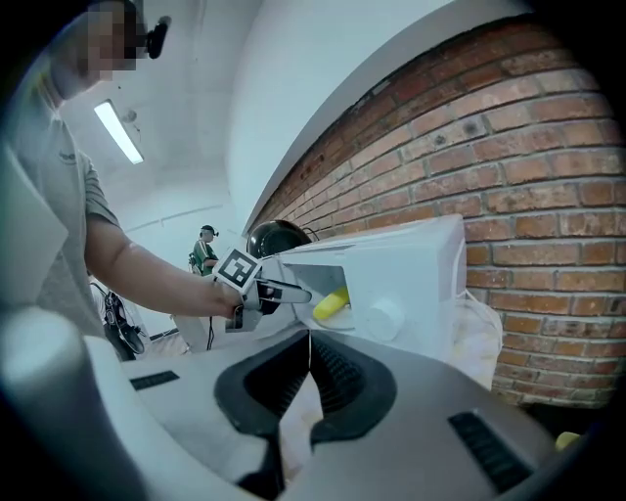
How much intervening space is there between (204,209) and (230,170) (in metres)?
0.936

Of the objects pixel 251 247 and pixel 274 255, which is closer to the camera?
pixel 274 255

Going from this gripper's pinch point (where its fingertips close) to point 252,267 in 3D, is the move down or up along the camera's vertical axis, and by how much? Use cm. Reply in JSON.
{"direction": "up", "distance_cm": 3.1}

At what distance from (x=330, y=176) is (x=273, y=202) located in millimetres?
752

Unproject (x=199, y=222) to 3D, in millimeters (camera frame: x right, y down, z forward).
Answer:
(-2153, -623, 2362)

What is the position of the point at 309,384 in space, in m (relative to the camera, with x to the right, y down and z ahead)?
(-0.006, 0.247, 0.230)

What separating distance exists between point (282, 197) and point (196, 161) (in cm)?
282.3

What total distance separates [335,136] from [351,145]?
97 millimetres

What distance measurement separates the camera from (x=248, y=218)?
5.305 ft

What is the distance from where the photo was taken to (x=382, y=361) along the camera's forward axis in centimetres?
6.2

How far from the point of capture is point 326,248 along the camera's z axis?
0.794ft

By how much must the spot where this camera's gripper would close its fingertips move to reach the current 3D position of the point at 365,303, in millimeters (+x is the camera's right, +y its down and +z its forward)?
(67, 2, 52)

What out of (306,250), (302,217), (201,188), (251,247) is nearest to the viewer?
(306,250)

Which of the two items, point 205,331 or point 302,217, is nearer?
point 205,331

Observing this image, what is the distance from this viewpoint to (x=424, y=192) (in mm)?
320

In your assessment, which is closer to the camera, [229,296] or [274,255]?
[229,296]

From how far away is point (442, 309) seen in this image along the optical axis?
0.095 meters

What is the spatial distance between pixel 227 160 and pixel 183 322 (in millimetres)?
2863

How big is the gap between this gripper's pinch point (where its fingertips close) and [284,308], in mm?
399

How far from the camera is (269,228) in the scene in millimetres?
579

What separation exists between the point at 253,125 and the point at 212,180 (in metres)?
2.373

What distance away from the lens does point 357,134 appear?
1.364 ft

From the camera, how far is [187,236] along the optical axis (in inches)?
88.74

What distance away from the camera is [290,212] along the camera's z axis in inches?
39.48

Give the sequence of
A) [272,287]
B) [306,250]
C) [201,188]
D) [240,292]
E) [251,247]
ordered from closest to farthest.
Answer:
1. [240,292]
2. [272,287]
3. [306,250]
4. [251,247]
5. [201,188]

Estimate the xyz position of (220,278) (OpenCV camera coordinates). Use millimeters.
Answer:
(-157, 39, 227)

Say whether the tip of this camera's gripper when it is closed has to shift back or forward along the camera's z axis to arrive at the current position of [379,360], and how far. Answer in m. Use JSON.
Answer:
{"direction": "back", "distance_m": 0.043}
